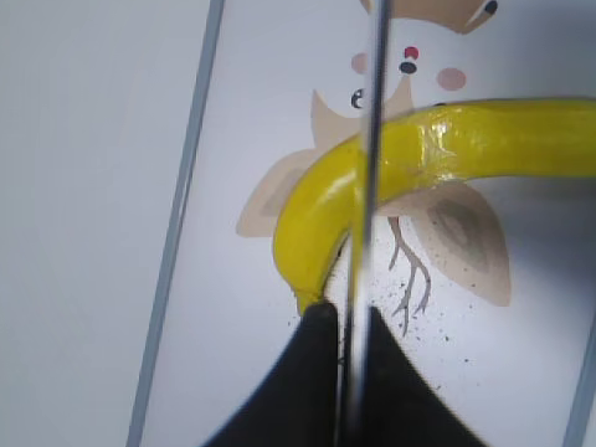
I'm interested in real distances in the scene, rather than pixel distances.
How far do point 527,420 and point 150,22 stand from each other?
0.281 metres

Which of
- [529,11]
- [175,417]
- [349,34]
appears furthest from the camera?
[175,417]

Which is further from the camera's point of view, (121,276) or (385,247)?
(121,276)

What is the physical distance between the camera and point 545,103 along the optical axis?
251 mm

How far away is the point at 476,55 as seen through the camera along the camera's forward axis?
27.9cm

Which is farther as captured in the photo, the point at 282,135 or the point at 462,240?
the point at 282,135

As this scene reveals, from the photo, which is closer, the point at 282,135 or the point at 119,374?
the point at 282,135

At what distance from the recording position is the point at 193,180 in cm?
33.6

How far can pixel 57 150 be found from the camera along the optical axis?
1.207ft

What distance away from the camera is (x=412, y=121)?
265 mm

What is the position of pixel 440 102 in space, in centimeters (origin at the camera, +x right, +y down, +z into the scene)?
(6.8, -5.8, 28.7)

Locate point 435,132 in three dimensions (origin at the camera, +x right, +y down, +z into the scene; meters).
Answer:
(0.060, -0.040, 0.262)

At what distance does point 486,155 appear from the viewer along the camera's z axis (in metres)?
0.257

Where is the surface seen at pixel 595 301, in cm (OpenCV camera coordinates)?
(13.5, 3.5, 27.4)

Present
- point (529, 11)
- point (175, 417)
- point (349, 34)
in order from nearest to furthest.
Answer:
point (529, 11) → point (349, 34) → point (175, 417)

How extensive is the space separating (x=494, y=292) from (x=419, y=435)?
0.742ft

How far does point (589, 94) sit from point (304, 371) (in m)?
0.230

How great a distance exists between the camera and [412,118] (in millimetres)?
266

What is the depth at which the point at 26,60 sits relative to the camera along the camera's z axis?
0.367 metres

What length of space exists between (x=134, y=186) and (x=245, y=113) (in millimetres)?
81

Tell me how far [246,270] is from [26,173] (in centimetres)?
15.3

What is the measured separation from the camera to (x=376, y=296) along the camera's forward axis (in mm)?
308

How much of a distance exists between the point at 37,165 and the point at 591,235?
308 millimetres
